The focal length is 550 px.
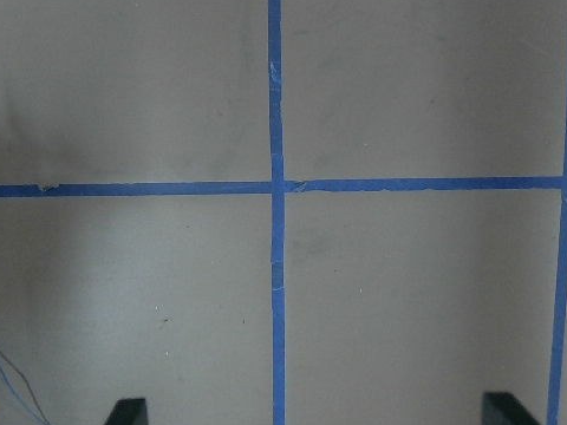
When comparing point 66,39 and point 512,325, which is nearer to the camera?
point 66,39

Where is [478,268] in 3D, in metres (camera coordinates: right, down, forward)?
(0.162, 0.047, 0.461)

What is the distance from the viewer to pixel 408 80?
43.6 cm

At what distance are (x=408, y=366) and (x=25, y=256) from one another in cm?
33.0

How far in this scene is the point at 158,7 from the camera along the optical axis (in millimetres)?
419

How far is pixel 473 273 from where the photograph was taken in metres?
0.461

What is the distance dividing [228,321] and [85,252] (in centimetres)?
13.0

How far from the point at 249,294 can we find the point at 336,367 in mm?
97

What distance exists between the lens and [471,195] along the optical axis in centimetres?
45.2

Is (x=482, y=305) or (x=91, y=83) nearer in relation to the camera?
(x=91, y=83)

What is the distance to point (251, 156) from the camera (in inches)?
17.25

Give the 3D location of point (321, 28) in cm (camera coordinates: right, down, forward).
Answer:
(3.0, -14.3, 42.7)

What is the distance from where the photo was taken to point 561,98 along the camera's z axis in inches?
17.50

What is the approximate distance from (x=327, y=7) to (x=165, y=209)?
0.203 m

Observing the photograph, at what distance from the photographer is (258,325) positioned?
0.458 m

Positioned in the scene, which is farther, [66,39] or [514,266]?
[514,266]

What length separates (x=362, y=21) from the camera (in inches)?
16.86

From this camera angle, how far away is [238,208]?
1.455 feet

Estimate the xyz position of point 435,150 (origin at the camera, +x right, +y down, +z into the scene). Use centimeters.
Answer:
(12.2, -5.0, 44.5)

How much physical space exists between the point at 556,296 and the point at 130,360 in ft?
1.187

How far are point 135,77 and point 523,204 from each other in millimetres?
329
